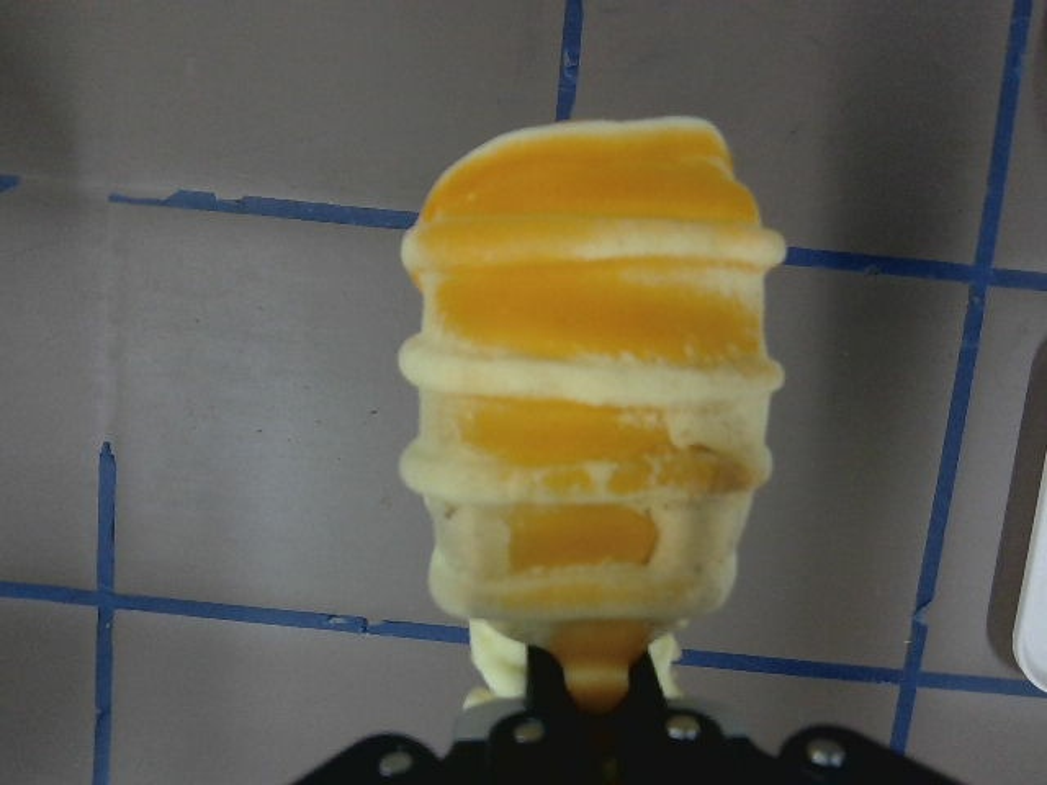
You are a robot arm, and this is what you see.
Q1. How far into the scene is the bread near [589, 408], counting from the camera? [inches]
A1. 5.5 in

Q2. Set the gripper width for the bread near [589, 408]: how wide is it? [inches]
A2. 2.7 in

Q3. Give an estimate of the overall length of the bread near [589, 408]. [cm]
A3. 10.9 cm

